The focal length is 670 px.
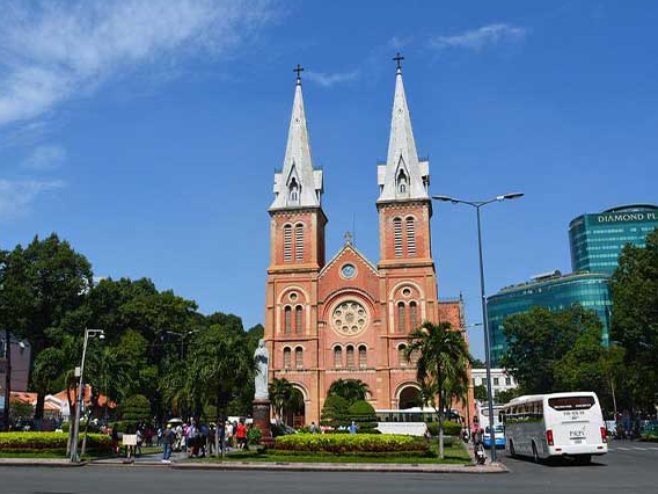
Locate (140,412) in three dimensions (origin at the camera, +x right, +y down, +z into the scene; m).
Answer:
(-15.55, 13.65, 54.29)

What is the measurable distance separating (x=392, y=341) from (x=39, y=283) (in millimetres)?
32976

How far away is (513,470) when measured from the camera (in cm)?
2419

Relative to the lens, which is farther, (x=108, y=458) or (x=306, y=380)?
(x=306, y=380)

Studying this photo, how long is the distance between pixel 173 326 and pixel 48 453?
40299 mm

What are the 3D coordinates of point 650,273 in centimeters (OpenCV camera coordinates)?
(2303, 188, 4966)

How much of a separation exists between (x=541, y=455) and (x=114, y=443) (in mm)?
19617

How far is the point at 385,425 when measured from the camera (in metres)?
52.7

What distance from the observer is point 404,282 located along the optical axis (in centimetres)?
6593

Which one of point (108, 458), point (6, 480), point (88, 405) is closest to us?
point (6, 480)

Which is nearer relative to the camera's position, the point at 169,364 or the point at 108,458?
the point at 108,458

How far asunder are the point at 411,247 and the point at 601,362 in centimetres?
2179

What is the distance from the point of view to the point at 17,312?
52222mm

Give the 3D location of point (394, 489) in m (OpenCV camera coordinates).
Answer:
(1.54, 5.76, 15.98)

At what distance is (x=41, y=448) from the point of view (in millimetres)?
27627

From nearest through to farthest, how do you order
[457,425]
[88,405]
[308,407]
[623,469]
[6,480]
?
[6,480], [623,469], [88,405], [457,425], [308,407]

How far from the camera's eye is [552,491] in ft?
51.6

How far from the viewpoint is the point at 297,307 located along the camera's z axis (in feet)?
221

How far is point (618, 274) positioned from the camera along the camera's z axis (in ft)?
182

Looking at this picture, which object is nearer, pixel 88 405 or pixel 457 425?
pixel 88 405

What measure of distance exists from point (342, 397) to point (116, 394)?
64.4ft

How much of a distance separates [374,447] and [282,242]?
44.4m

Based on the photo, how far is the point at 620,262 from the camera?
54.0 metres
